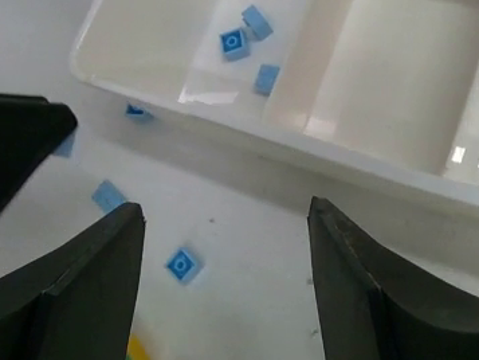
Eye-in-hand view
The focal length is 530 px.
[INFO] the light blue brick @ x=183, y=266 separation from fingertips: 6.9 inches.
[INFO] tool tip to the white tray @ x=470, y=15: 8.7 inches.
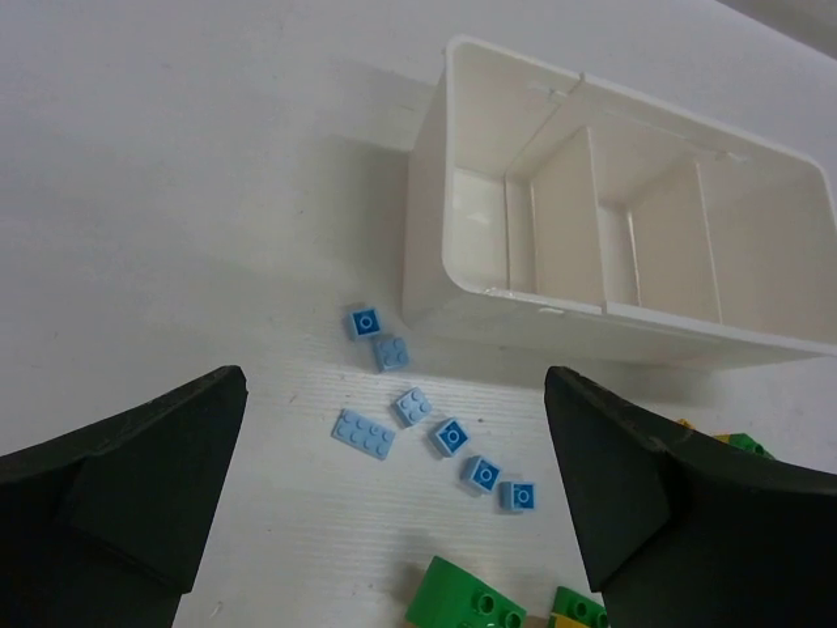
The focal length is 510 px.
[INFO] the light blue lego @ x=449, y=437 separation from fingertips: 5.8 inches.
[INFO] tool tip to the light blue brick @ x=390, y=349: 5.4 inches.
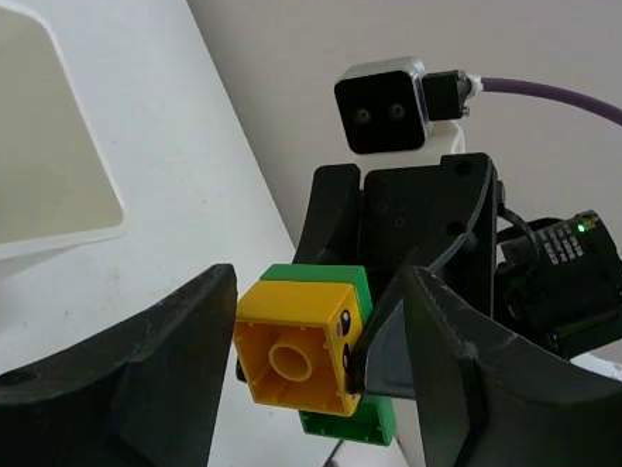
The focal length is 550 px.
[INFO] the yellow lego @ x=296, y=328 separation from fingertips: 0.6 inches.
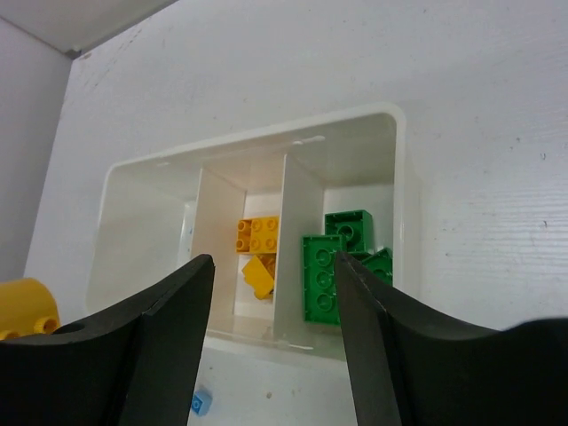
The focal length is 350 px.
[INFO] the tiny light blue brick @ x=201, y=399 separation from fingertips: 9.2 inches.
